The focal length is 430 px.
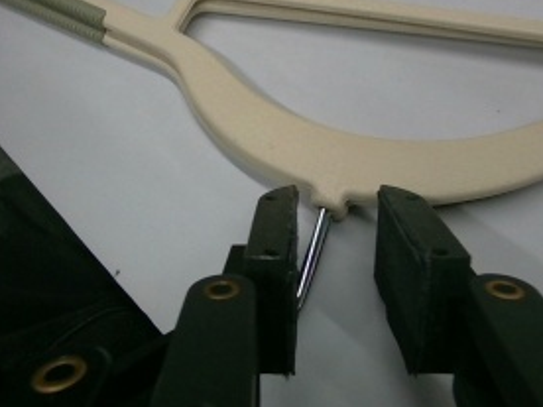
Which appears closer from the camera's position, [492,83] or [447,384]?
[447,384]

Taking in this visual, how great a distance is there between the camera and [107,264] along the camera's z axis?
124 millimetres

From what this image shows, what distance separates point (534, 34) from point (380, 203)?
0.278ft

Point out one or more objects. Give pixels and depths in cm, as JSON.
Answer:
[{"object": "metal hook stem", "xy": [311, 254], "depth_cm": 11.0}]

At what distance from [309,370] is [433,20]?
11.1 centimetres

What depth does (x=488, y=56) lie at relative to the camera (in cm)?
12.8

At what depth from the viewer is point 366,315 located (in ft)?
0.339

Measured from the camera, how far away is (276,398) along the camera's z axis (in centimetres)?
10.0

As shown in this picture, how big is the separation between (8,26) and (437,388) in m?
0.204

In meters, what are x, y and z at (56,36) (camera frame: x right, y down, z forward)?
(-0.084, -0.066, 0.172)

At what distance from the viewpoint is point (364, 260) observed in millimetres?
109

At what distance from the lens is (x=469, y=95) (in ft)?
0.405

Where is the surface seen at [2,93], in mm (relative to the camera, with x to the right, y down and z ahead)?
(-99, -41, 164)

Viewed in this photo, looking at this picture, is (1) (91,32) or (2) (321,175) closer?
(2) (321,175)

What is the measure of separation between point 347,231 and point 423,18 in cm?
7.6

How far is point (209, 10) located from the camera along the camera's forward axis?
0.526ft

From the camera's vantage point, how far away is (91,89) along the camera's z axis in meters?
0.155

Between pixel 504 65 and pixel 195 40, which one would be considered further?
pixel 195 40
